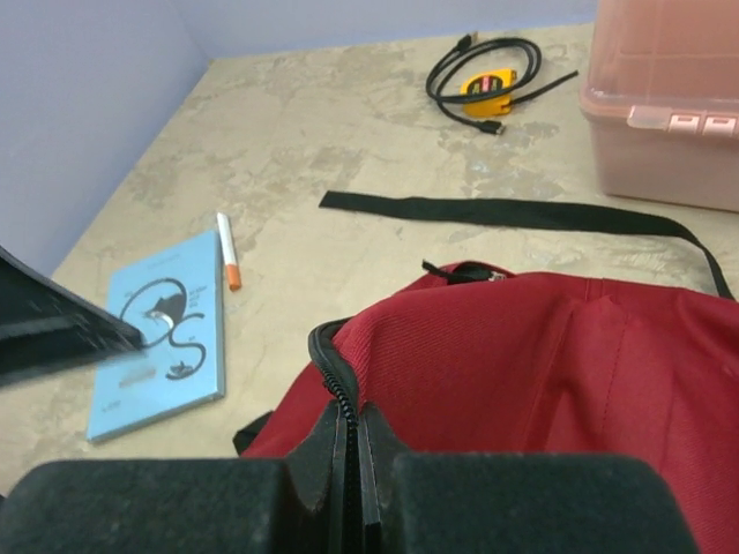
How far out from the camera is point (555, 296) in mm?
341

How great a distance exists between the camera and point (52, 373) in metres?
0.234

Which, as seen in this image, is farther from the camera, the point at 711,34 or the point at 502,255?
the point at 502,255

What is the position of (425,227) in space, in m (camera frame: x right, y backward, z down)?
(0.055, -0.501, -0.049)

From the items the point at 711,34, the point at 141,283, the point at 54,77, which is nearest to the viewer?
the point at 711,34

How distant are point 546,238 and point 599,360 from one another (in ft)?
0.492

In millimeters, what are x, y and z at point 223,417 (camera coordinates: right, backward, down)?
(-134, -454, 129)

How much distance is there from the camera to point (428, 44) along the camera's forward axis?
678 millimetres

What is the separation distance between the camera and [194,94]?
0.825m

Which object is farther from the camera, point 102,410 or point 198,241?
point 198,241

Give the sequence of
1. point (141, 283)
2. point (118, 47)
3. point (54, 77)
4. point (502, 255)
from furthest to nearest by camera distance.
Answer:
point (118, 47)
point (54, 77)
point (141, 283)
point (502, 255)

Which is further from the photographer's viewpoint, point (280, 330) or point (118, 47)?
point (118, 47)

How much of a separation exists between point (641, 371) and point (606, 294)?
0.213 ft

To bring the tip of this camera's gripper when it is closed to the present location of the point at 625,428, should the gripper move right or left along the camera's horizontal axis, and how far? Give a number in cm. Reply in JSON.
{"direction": "right", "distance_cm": 15.9}

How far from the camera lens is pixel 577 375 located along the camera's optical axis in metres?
0.328

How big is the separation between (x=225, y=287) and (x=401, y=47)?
414mm

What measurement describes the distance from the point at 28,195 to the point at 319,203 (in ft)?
1.345

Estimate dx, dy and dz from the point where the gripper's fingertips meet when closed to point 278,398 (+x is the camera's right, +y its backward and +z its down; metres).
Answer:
(-0.076, -0.300, 0.071)

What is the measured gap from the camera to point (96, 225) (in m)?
0.704

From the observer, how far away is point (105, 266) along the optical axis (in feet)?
2.102

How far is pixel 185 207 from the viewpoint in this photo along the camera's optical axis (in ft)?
2.146

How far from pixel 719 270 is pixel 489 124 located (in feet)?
0.890

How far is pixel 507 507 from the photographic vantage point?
3.1cm

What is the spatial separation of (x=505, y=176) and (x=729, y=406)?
0.283 m

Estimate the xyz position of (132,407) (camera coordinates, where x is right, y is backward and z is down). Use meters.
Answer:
(-0.230, -0.478, 0.127)

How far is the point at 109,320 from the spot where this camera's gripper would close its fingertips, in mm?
174

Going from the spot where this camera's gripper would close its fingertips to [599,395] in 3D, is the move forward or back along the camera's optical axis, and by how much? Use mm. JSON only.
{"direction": "forward", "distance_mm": 171}
